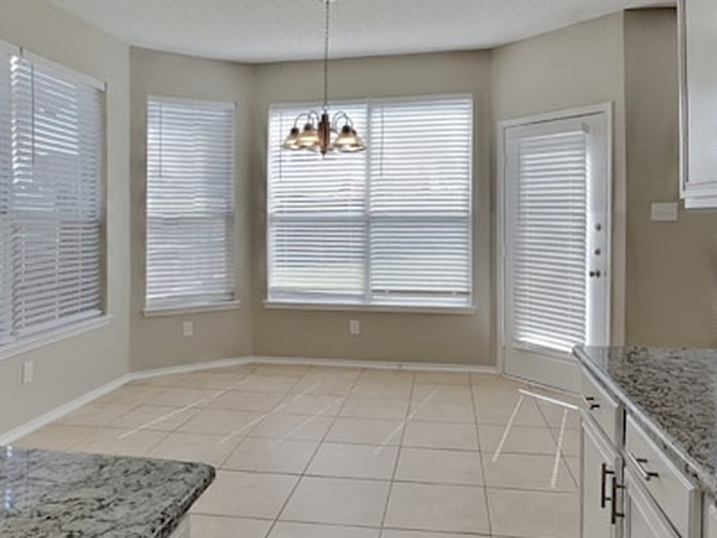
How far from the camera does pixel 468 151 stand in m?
5.09

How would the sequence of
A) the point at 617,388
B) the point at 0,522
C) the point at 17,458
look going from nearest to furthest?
1. the point at 0,522
2. the point at 17,458
3. the point at 617,388

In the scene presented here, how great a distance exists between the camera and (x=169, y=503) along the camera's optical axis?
986 millimetres

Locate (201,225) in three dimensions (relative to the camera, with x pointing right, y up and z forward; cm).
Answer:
(-140, 40, 523)

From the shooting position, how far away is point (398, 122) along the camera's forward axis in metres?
5.16

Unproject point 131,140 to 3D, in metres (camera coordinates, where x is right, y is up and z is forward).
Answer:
(-1.90, 1.07, 4.84)

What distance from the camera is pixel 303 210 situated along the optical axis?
538cm

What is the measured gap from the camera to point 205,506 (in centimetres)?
285

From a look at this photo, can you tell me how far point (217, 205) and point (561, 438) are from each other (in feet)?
11.1

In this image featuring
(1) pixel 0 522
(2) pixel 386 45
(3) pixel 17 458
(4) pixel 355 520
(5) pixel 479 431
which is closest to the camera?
(1) pixel 0 522

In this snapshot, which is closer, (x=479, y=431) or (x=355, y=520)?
(x=355, y=520)

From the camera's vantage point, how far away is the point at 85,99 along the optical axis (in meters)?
4.28

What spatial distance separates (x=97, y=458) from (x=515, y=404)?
3.67 m

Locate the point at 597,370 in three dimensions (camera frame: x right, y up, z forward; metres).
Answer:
(0.74, -0.31, 1.88)

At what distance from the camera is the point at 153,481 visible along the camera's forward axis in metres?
1.06

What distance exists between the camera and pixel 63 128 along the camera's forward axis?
13.2ft

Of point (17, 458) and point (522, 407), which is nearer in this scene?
point (17, 458)

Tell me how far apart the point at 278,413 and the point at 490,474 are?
1.58 metres

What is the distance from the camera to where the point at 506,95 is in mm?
4910

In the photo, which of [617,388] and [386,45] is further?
[386,45]

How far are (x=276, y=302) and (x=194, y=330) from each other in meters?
0.78

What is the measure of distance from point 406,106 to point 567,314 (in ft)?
7.21

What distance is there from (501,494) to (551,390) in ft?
6.29
